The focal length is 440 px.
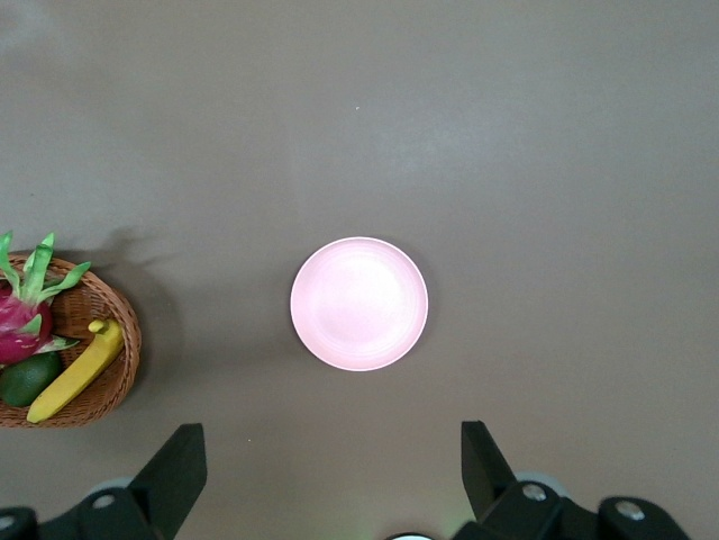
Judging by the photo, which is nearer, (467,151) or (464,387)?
(467,151)

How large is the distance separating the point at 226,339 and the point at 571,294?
1.710 feet

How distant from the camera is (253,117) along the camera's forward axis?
604mm

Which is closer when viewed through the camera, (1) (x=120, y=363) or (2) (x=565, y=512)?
(2) (x=565, y=512)

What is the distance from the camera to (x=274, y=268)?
0.639 metres

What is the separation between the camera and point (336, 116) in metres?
0.603

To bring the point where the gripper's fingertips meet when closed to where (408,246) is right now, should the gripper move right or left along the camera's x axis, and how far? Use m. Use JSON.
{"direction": "right", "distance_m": 0.078}

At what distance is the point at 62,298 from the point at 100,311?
5.7 centimetres

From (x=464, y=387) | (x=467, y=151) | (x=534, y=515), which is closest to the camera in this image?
(x=534, y=515)

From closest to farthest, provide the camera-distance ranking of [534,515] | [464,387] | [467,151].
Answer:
[534,515] → [467,151] → [464,387]

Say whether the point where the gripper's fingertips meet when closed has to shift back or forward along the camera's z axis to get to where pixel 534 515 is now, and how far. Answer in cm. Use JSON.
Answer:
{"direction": "back", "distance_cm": 6.8}

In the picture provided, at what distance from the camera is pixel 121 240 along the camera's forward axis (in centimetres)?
63.3

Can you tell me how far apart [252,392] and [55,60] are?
544 mm

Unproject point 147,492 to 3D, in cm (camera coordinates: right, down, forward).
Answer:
(-5.6, 5.8, 11.3)

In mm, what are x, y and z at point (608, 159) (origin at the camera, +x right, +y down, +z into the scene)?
(349, -160, 612)

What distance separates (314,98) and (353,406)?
458mm

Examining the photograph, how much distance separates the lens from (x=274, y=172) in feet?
2.022

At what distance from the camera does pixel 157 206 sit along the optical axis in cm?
62.5

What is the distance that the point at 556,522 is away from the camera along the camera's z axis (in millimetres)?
95

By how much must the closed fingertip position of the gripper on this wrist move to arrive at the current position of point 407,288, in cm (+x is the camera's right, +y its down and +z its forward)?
(7.6, -3.6, 46.8)

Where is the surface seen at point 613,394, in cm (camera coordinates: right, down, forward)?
(39.1, 19.0, 66.9)

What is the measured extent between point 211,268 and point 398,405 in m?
0.351

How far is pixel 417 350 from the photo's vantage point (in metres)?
0.659

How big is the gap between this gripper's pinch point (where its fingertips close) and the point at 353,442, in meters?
0.561

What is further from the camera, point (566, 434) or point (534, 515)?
point (566, 434)

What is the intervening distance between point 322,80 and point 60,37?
36.2 centimetres

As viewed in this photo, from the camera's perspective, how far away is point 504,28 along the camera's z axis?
1.917 ft
